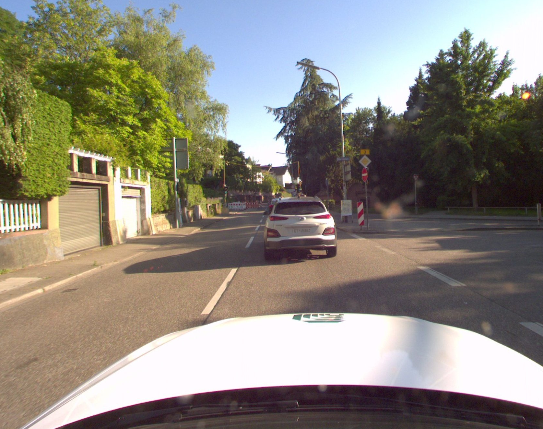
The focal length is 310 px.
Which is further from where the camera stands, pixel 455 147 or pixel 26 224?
pixel 455 147

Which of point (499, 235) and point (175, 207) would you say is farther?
point (175, 207)

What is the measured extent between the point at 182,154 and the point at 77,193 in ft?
29.6

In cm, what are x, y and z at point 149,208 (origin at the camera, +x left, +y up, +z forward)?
(618, 33, 1749)

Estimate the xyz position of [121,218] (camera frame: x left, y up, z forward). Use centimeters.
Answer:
(618, -12, 1431)

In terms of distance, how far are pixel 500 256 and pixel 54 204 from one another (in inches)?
484

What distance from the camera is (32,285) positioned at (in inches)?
276

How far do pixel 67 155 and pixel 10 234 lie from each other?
2545mm

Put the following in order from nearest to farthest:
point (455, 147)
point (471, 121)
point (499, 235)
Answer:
point (499, 235)
point (471, 121)
point (455, 147)

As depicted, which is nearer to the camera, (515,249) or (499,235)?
(515,249)

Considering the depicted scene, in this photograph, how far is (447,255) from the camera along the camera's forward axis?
7.46 metres

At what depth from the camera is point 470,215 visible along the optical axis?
69.2 feet

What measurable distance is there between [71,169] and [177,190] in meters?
9.23

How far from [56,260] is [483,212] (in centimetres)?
2374

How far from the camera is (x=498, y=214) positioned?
1988 centimetres

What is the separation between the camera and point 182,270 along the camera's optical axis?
7.53 meters

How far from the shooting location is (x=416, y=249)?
27.3 feet

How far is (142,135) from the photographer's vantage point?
19568mm

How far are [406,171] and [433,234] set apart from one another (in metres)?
14.5

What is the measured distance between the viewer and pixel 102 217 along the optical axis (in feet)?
43.4

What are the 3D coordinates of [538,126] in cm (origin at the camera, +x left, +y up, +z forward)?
(-1809, 586, 1869)

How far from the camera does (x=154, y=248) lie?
12.3 meters

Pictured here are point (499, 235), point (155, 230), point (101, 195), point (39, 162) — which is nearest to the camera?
point (39, 162)
